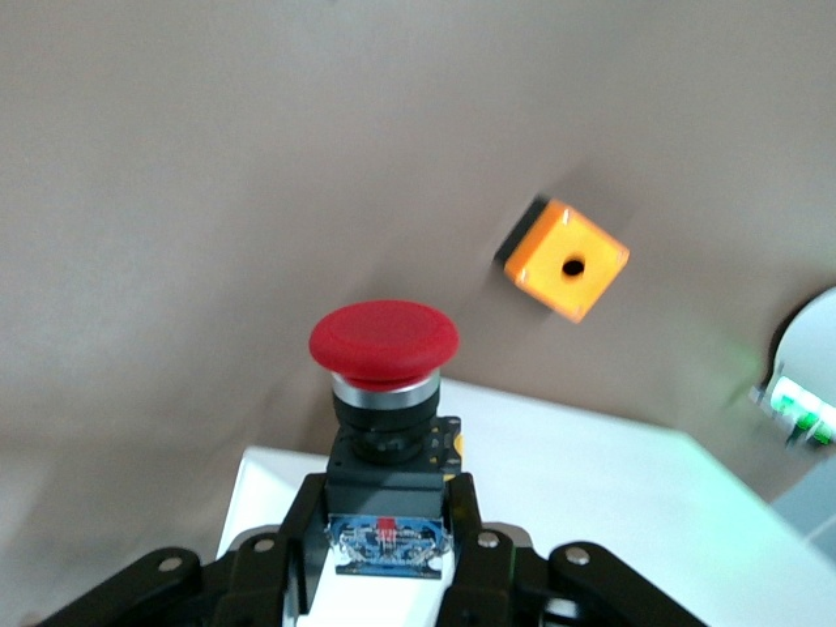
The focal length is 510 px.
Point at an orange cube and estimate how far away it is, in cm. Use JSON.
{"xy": [561, 257], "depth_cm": 42.3}
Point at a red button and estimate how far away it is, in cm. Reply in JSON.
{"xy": [383, 341], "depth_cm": 13.6}
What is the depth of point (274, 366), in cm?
49.1
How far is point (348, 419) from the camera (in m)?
0.138
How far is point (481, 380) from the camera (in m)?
0.538
